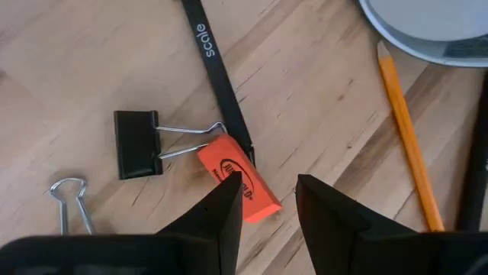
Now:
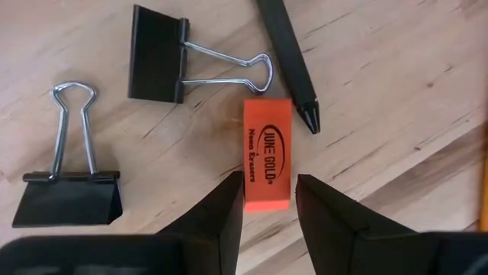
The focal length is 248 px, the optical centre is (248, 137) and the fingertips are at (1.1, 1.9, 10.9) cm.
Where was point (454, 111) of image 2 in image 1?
[366, 110]
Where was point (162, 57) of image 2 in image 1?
[141, 143]
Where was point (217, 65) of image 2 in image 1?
[183, 137]
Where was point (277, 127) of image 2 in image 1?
[230, 159]
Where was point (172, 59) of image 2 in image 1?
[148, 143]
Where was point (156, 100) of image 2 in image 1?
[142, 176]
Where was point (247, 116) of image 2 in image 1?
[205, 160]
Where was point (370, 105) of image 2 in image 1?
[302, 125]
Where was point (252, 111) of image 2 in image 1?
[207, 155]
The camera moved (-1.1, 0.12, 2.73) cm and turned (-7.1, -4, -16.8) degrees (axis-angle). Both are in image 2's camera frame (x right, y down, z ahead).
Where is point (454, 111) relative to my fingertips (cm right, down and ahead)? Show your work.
Match in image 1: (366, 110)
Lens distortion: small
With the camera's turn undone = (366, 110) rotated by (7.1, 4, 16.8) degrees = (397, 117)
Shift in x = 397 - 454 = -57 px
Pixels from centre = 397 - 248 = 149 px
Depth = (focal length · move right - pixels from centre · move ahead) / shift = (248 · (-1.1) - 149 · 2.73) / (-57) = (-272.8 - 406.77) / (-57) = -679.57 / (-57) = 11.9 cm
Right of the camera = (x - centre x) · depth / focal length = (454 - 248) · 11.9 / 248 = 9.9 cm
Down from the camera = (y - centre y) · depth / focal length = (111 - 137) · 11.9 / 248 = -1.2 cm
From the fingertips = (right, down, depth) - fingertips = (9.9, -1.2, 11.9) - (1.1, 1.9, 10.9) = (8.8, -3.1, 1.0) cm
If I closed now, would that point be between the fingertips? no
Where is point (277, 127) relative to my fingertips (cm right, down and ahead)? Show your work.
Match in image 1: (230, 159)
Lens distortion: small
With the camera's turn undone = (230, 159) rotated by (7.1, 4, 16.8) degrees = (246, 125)
Shift in x = 246 - 277 = -31 px
Pixels from centre = 246 - 248 = -2 px
Depth = (focal length · move right - pixels from centre · move ahead) / shift = (248 · (-1.1) - (-2) · 2.73) / (-31) = (-272.8 - (-5.46)) / (-31) = -267.34 / (-31) = 8.6 cm
Right of the camera = (x - centre x) · depth / focal length = (277 - 248) · 8.6 / 248 = 1.0 cm
Down from the camera = (y - centre y) · depth / focal length = (127 - 137) · 8.6 / 248 = -0.3 cm
From the fingertips = (right, down, depth) - fingertips = (1.0, -0.3, 8.6) - (1.1, 1.9, 10.9) = (-0.1, -2.2, -2.3) cm
If I closed now, would that point be between the fingertips? no
